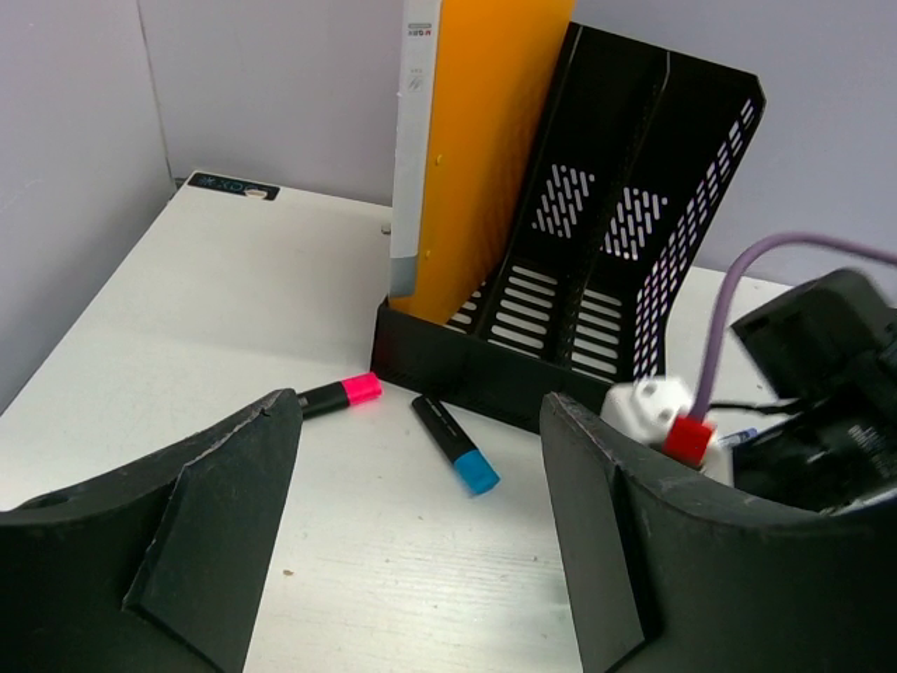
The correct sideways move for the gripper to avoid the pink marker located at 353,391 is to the right.
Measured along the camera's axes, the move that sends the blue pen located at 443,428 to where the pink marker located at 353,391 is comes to 7.9 centimeters to the left, 3.1 centimeters up and 0.9 centimeters forward.
